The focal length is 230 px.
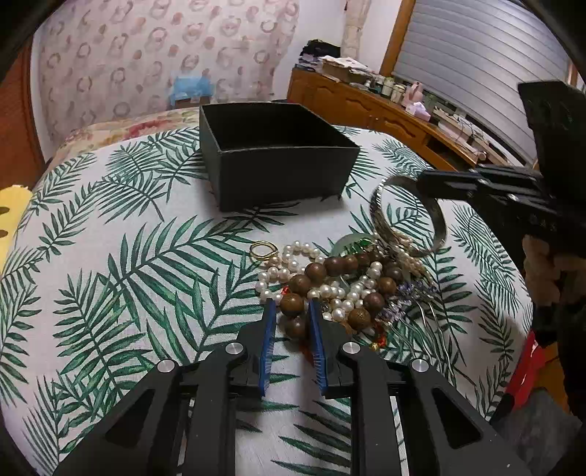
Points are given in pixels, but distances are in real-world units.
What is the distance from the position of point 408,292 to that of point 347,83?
1828mm

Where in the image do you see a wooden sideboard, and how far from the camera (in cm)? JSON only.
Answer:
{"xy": [384, 110], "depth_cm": 117.9}

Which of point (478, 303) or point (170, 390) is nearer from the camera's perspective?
point (170, 390)

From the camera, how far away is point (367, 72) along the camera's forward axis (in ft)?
4.251

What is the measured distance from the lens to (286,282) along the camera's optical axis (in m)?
0.149

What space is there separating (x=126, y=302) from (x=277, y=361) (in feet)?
0.340

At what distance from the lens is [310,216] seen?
19.8 cm

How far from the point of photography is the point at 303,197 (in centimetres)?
20.9

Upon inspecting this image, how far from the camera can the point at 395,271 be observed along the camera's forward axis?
0.141 meters

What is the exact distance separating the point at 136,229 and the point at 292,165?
137mm

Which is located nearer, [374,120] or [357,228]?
[357,228]

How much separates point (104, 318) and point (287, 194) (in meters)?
0.176

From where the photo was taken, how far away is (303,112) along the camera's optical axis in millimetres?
243

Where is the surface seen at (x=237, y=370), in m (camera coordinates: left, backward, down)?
(0.020, -0.069, 0.043)

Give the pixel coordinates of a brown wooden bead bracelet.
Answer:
(300, 283)

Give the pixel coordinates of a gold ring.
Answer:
[263, 250]

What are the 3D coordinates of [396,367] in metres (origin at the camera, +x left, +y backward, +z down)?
(-0.039, -0.069, 0.044)

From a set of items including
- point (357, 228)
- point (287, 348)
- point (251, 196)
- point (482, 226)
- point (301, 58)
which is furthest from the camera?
point (301, 58)

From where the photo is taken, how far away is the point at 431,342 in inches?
5.52

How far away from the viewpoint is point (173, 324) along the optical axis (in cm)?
11.6
